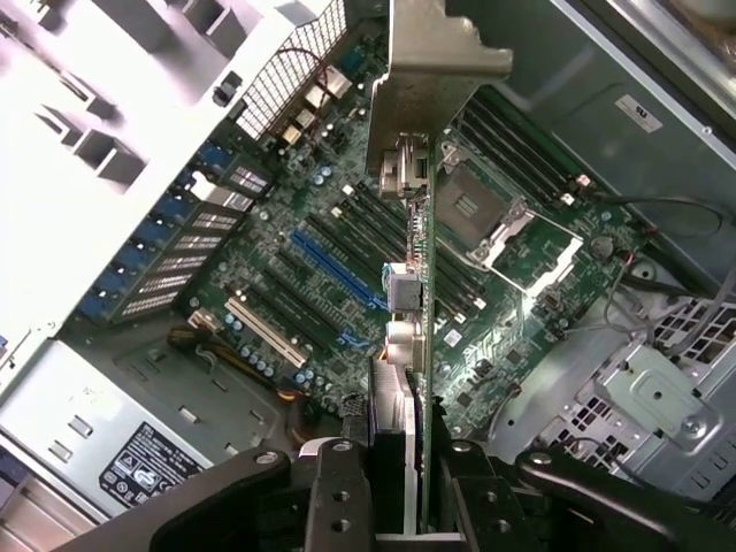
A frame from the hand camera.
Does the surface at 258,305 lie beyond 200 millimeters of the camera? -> yes
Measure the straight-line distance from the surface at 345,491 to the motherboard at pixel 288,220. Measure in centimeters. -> My estimate is 33.2 centimeters.
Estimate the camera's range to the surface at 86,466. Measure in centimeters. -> I'd say 26.7 centimeters.
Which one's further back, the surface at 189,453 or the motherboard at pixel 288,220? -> I'd go with the motherboard at pixel 288,220.
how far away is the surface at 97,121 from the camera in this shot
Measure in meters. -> Approximately 0.407 meters.
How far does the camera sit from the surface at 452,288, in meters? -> It's about 0.399 meters away.
